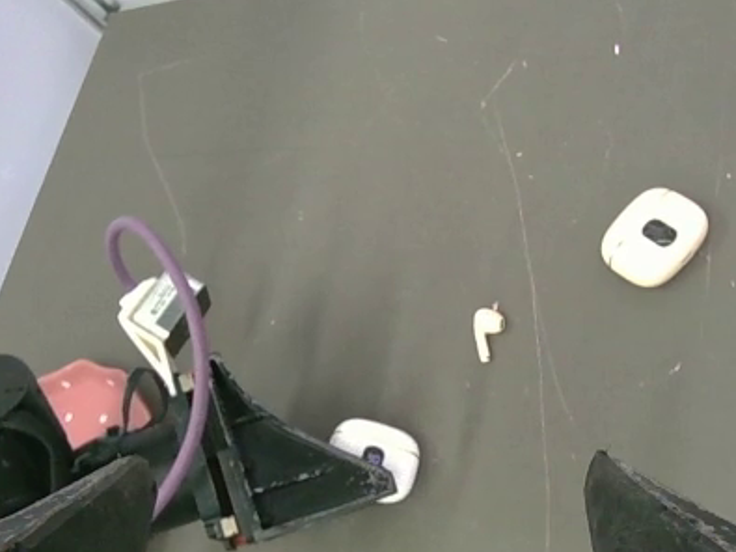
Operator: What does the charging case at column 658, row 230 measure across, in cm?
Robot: Approximately 5.3 cm.
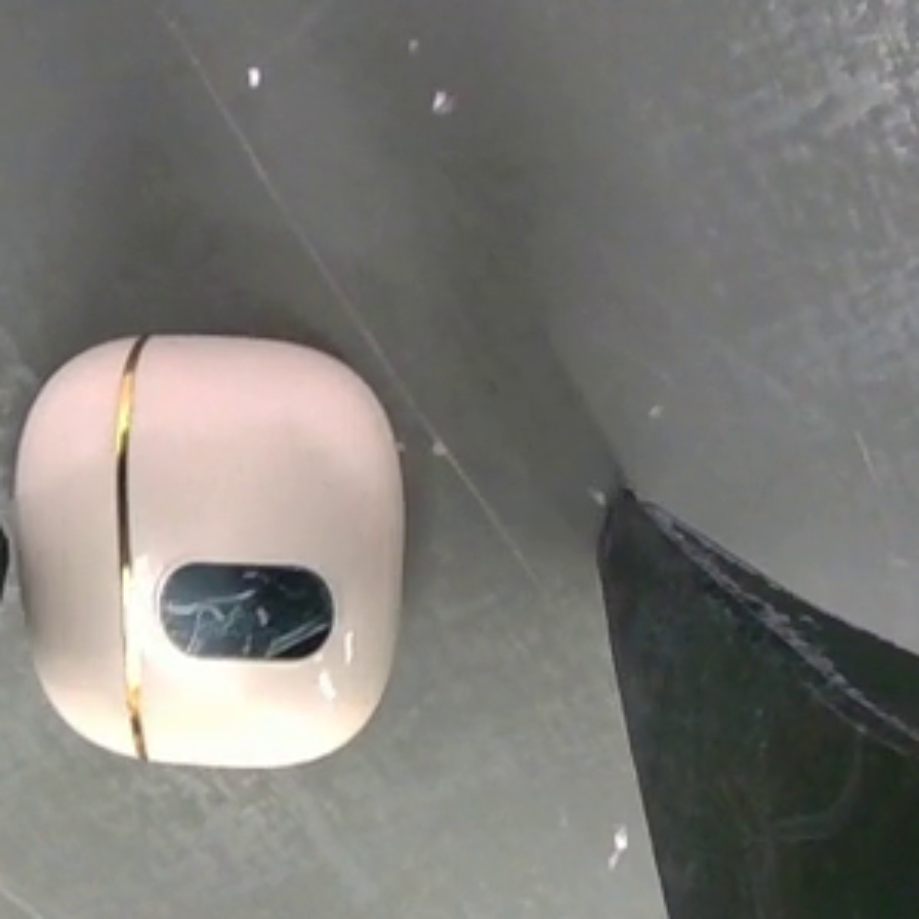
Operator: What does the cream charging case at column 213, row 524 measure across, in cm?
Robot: Approximately 4.3 cm.
